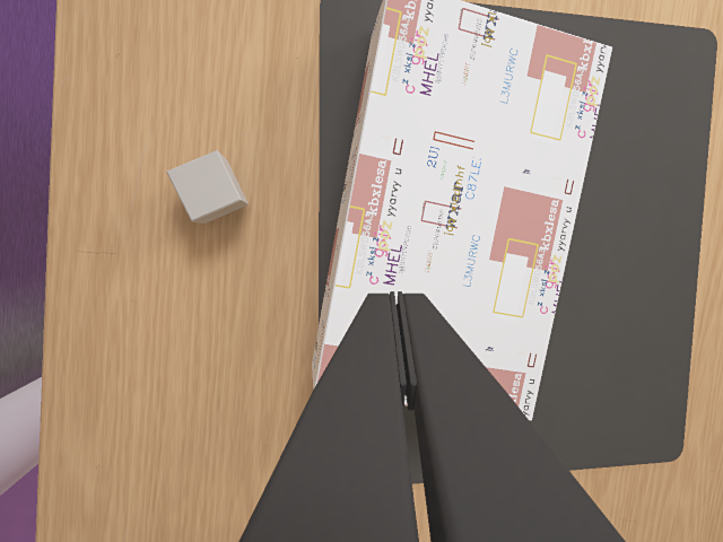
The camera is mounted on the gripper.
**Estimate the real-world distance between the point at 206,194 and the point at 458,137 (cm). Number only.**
15.3

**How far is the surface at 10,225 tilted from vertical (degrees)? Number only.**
0

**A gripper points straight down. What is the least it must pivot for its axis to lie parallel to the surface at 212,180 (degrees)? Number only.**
90

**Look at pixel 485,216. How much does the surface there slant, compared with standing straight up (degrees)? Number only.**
90

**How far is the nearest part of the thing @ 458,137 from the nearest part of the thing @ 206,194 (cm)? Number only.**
6.2

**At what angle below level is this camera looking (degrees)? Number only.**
80

